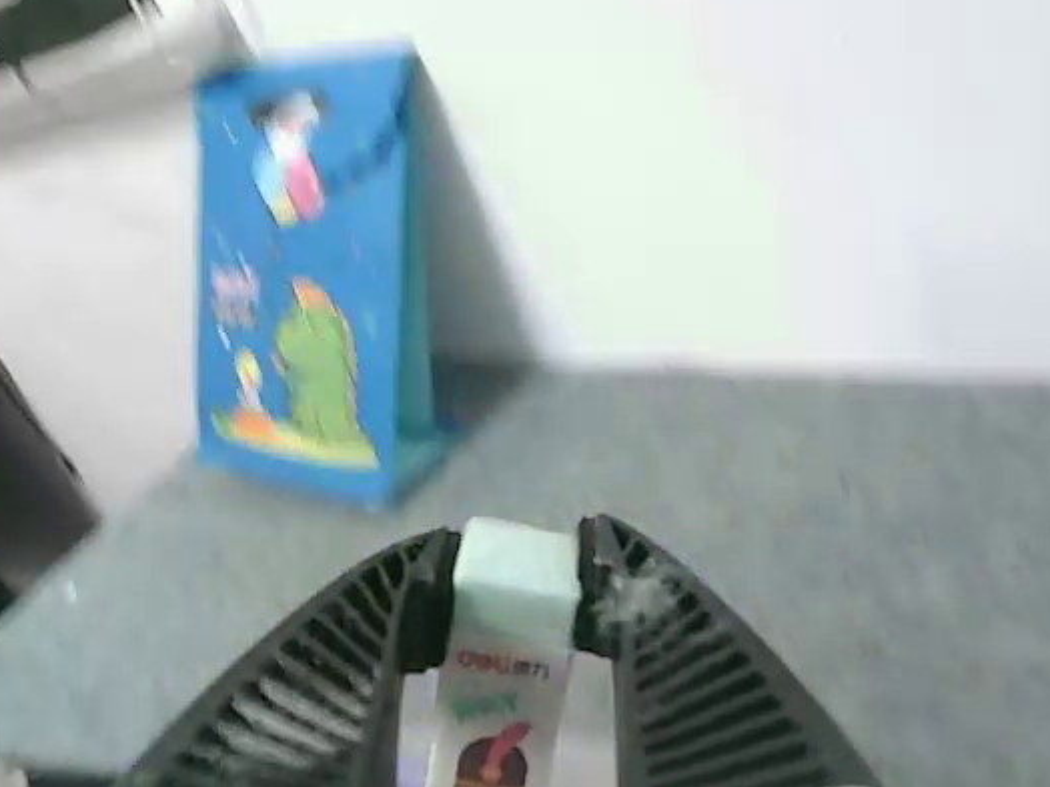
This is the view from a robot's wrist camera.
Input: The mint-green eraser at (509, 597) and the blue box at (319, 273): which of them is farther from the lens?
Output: The blue box
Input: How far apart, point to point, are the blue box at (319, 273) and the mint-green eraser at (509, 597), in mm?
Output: About 475 millimeters
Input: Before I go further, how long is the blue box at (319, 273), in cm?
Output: About 27.0 centimeters
